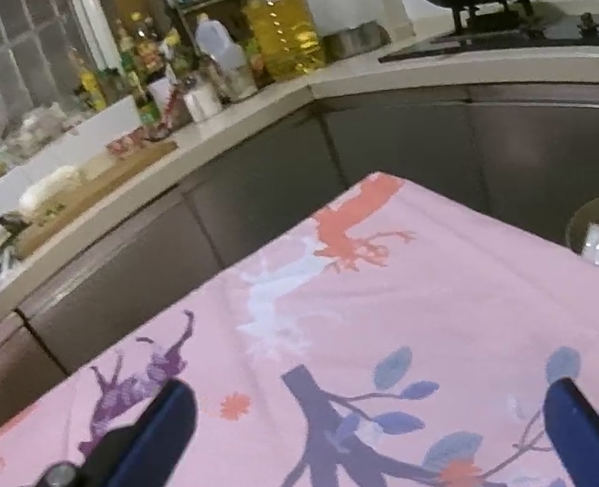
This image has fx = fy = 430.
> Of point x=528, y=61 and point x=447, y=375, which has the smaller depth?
point x=447, y=375
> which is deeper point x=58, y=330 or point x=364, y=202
point x=58, y=330
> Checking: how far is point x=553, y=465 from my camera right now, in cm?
20.3cm
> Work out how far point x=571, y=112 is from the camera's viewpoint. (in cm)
52.9cm
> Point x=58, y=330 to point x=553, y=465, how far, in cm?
73.6cm
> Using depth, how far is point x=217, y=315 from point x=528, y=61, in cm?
56.3cm
